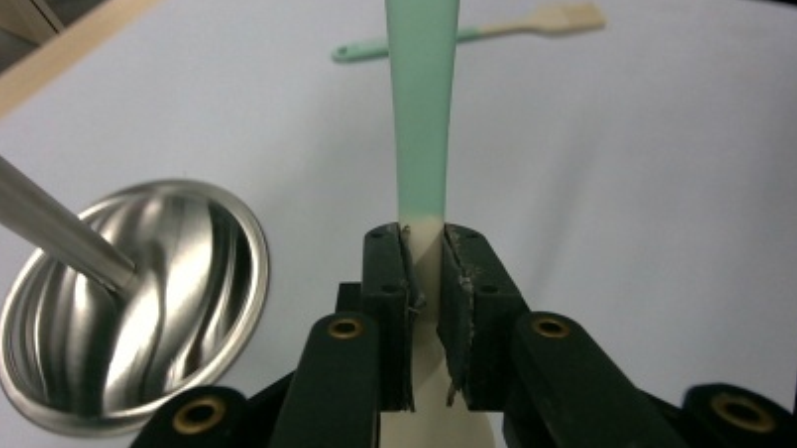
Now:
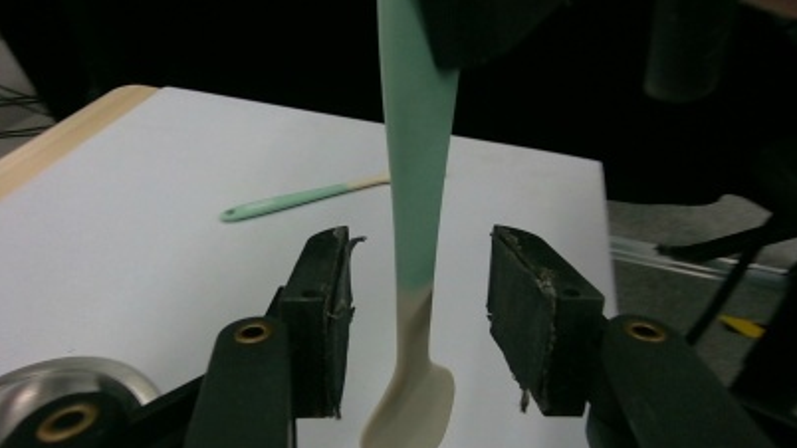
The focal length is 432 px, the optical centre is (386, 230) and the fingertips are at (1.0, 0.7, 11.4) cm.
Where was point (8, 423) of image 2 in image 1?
[138, 227]
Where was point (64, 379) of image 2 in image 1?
[181, 198]
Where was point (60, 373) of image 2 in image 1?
[177, 193]
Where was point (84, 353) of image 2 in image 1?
[196, 177]
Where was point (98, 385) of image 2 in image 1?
[209, 211]
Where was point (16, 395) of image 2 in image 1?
[144, 206]
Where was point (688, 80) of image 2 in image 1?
out of view
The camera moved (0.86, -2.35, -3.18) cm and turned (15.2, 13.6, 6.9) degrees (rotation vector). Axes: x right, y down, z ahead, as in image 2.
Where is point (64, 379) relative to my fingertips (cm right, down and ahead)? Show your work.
Same point in image 1: (181, 198)
Lens distortion: small, but the parallax is too slight for a reliable depth
Estimated depth ≈ 24.7 cm
Right of the camera ≈ -18.7 cm
Down from the camera ≈ 8.7 cm
Offset = (right, down, depth) − fingertips = (-18.7, 8.7, 24.7) − (1.0, 0.7, 11.4) = (-19.7, 8.0, 13.3) cm
Between the fingers? no
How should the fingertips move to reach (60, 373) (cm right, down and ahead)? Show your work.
Same point in image 1: (177, 193)
Lens distortion: small, but the parallax is too slight for a reliable depth
Estimated depth ≈ 25.0 cm
Right of the camera ≈ -19.1 cm
Down from the camera ≈ 8.4 cm
Offset = (right, down, depth) − fingertips = (-19.1, 8.4, 25.0) − (1.0, 0.7, 11.4) = (-20.1, 7.7, 13.6) cm
Between the fingers? no
